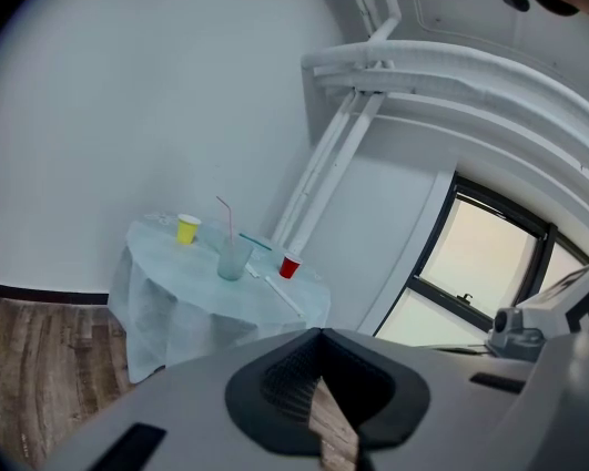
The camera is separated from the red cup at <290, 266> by 58.6 cm.
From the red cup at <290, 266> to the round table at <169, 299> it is 38.6 cm.
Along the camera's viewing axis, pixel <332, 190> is 98.2 cm out.
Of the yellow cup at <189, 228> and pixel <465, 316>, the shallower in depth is the yellow cup at <189, 228>.
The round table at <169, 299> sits 27.5 cm from the camera.
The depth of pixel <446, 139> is 76.1 cm.
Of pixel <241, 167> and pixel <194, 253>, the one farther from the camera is pixel <241, 167>.
